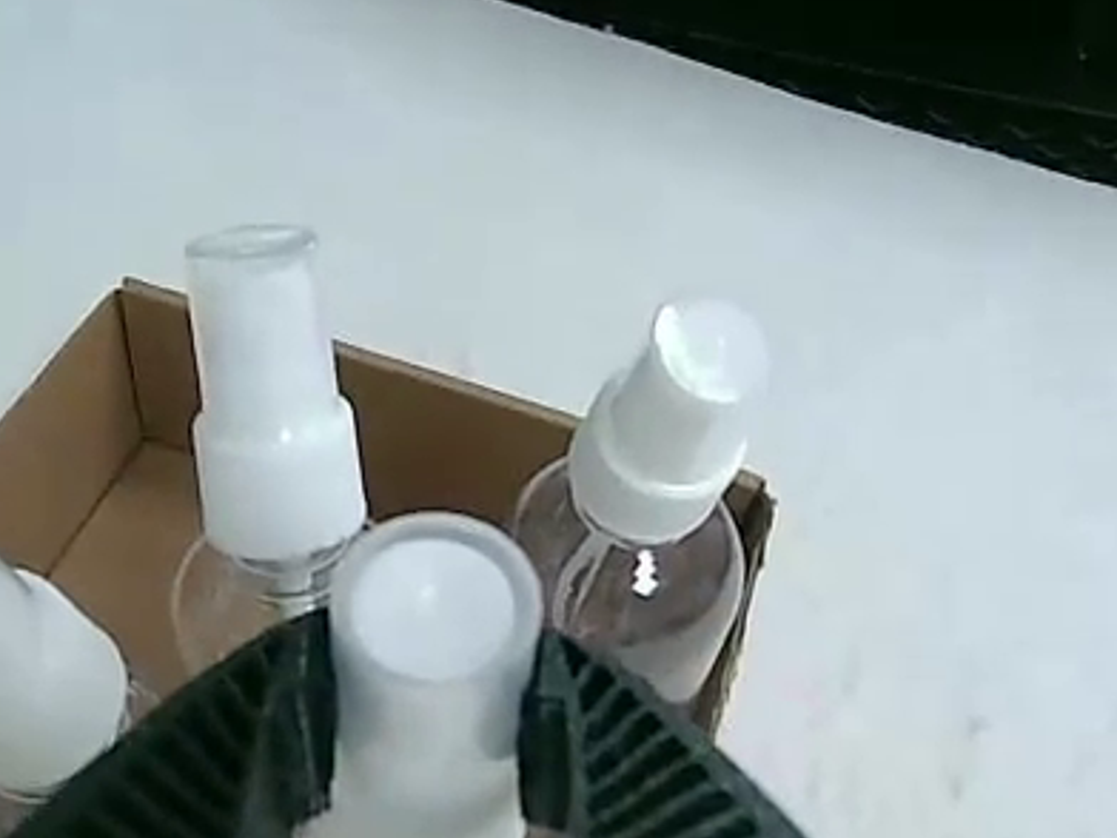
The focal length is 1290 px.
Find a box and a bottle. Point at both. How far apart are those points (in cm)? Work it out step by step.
Box: at (81, 488), depth ≈ 33.1 cm
Bottle: at (283, 503), depth ≈ 19.5 cm
Difference in the image plane ≈ 6.6 cm
Depth difference = 33.1 - 19.5 = 13.6 cm
Total distance = sqrt(difference in the image plane^2 + depth difference^2) = sqrt(6.6^2 + 13.6^2) = 15.1 cm
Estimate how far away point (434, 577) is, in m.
0.138
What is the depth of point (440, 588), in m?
0.138
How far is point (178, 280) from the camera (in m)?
0.410
